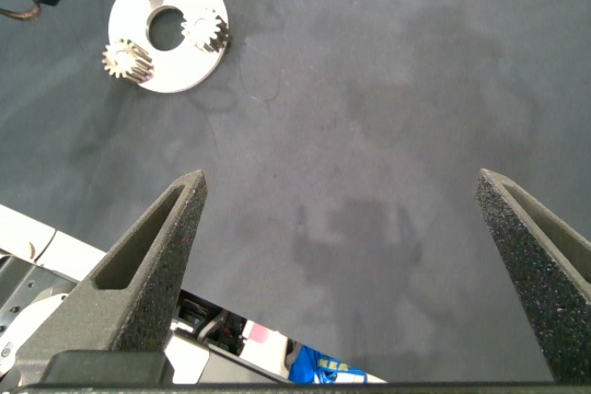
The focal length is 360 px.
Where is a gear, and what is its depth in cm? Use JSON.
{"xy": [126, 60], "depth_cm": 38.3}
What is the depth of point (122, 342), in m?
0.07
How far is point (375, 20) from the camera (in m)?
0.37
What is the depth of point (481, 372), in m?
0.36
